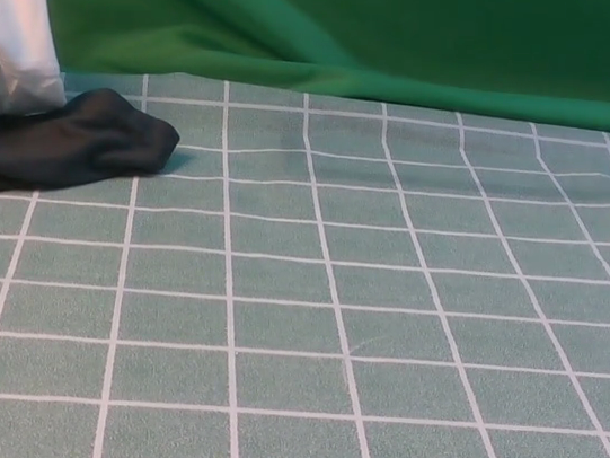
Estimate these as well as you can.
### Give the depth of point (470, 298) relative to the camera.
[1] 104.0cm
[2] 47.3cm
[2]

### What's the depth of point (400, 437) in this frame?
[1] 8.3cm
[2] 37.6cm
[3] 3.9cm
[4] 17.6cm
[2]

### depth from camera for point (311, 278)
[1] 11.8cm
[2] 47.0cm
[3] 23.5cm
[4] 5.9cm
[2]

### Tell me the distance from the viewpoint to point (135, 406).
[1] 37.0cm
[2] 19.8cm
[1]

